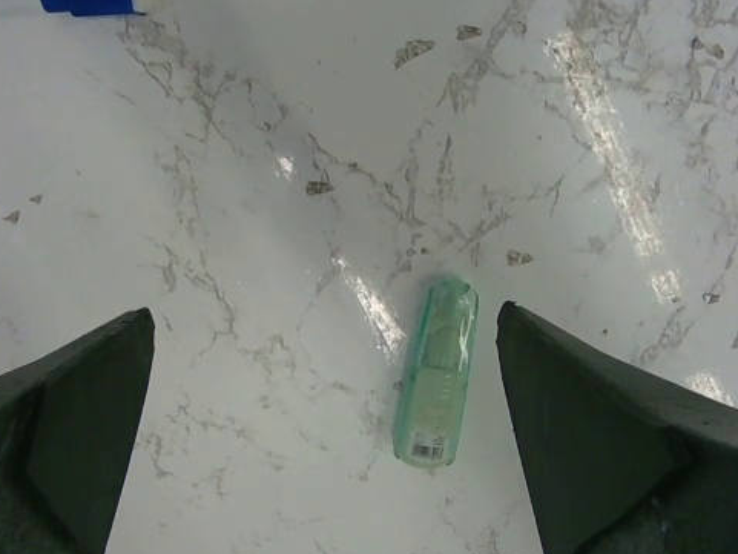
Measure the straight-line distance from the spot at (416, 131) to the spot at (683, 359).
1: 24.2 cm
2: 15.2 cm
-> 2
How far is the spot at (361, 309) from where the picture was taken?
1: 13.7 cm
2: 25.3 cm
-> 2
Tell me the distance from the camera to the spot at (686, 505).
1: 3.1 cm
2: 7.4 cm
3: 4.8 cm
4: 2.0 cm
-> 2
